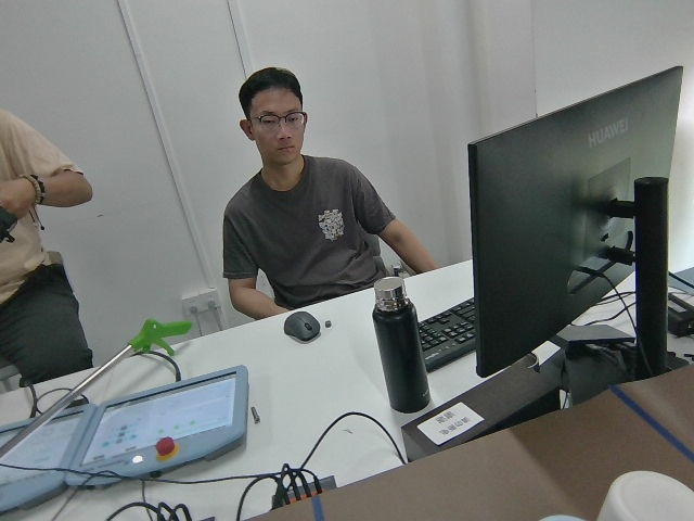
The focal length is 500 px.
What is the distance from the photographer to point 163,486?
2.563ft

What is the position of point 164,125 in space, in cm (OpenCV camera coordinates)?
(-79.2, -57.5, 215.9)

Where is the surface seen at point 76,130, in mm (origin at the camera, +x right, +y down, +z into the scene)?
(-1129, -532, 2080)

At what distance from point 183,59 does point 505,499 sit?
2.103 metres

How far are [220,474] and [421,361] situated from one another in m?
0.363

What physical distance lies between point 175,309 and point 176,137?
81.7 centimetres

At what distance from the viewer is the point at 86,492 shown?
80.8 centimetres

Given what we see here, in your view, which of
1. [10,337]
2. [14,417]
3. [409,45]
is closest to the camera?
[14,417]

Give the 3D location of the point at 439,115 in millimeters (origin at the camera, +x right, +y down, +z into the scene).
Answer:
(448, -702, 2457)

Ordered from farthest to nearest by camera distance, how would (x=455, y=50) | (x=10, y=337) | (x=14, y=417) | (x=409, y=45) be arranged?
(x=409, y=45) > (x=455, y=50) > (x=10, y=337) > (x=14, y=417)

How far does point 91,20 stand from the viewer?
1.975m

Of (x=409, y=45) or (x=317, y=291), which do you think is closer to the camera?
(x=317, y=291)

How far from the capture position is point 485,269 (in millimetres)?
598

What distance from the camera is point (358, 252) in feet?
5.286

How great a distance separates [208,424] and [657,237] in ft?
2.453

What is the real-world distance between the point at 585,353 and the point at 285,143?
0.964 metres

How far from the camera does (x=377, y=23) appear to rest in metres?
2.255

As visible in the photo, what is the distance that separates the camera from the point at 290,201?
5.020 feet

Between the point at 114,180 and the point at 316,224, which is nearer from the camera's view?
the point at 316,224

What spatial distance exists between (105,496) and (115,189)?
1.679 metres

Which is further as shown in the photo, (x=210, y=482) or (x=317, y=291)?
(x=317, y=291)

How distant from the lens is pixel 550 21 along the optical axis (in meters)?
1.728

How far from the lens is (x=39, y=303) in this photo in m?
1.366
